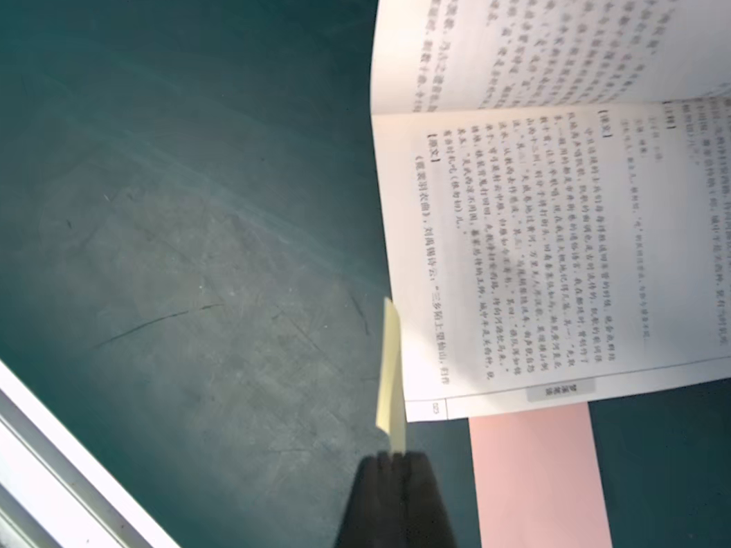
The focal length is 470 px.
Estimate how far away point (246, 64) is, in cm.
20.8
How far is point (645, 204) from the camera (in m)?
0.20
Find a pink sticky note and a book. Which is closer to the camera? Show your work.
Pink sticky note: pixel (545, 532), depth ~ 21.3 cm
Book: pixel (619, 33), depth ~ 15.4 cm
Comparison: 15.4 < 21.3
Closer: book
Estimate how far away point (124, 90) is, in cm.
21.0
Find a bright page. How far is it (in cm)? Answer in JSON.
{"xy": [609, 247], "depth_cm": 20.5}
